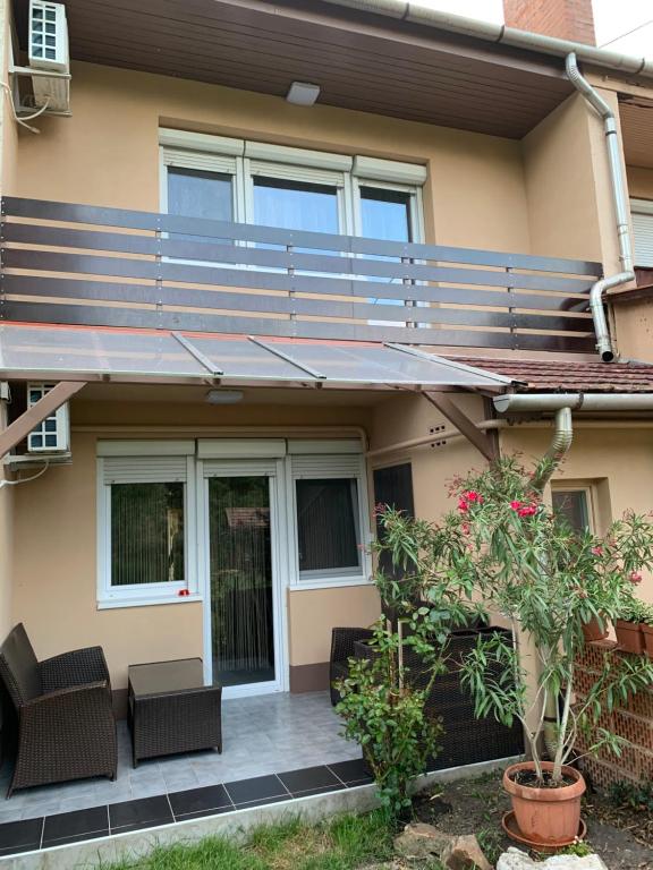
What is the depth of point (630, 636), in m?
5.102
